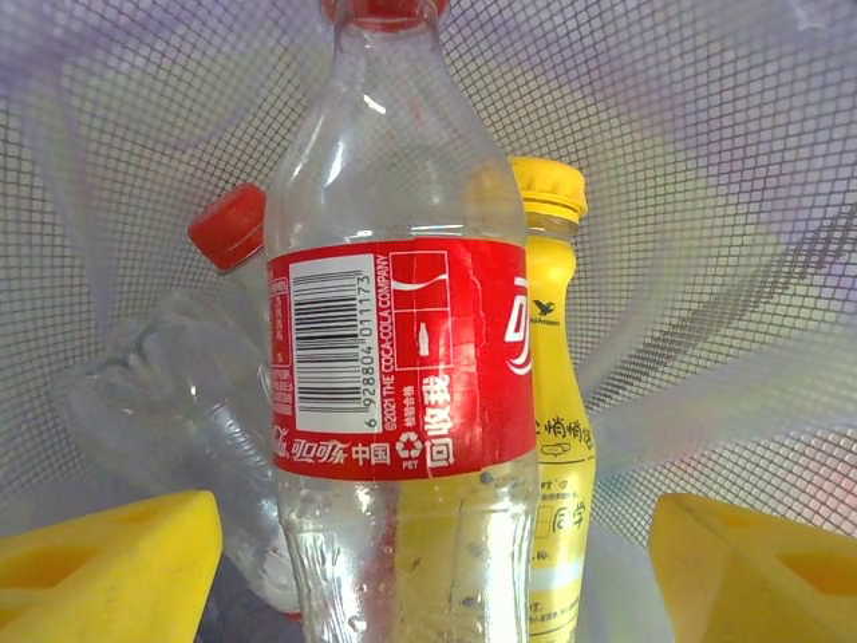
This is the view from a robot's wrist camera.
If the gripper traveled in a straight line from the camera to each object, which trip would be shorter, the close bottle at (x=403, y=543) or the yellow bottle at (x=552, y=186)? the close bottle
Someone meant to say 'the left one' of the close bottle at (x=403, y=543) and the yellow bottle at (x=552, y=186), as the camera sees them, but said 'the right one' by mistake. Which did they intend, the yellow bottle at (x=552, y=186) or the close bottle at (x=403, y=543)? the close bottle
If the image were rotated 180 degrees in its own plane, which side of the yellow bottle at (x=552, y=186) would the close bottle at (x=403, y=543) be on, right or left? right
In a depth map where nearer surfaces are rendered brighter, which of the yellow bottle at (x=552, y=186) or the close bottle at (x=403, y=543) would appear darker? the yellow bottle
